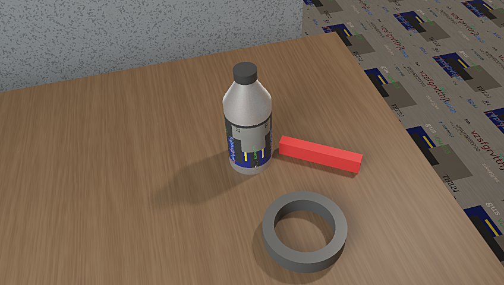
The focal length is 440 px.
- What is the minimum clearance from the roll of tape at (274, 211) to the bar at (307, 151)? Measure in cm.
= 7.1
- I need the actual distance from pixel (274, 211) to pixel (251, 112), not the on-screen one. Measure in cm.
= 12.9
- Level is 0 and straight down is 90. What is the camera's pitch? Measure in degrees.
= 46
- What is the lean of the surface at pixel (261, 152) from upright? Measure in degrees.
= 0
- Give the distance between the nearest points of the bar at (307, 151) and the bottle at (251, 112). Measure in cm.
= 1.1
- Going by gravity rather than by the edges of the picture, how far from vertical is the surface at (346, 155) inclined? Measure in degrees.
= 90
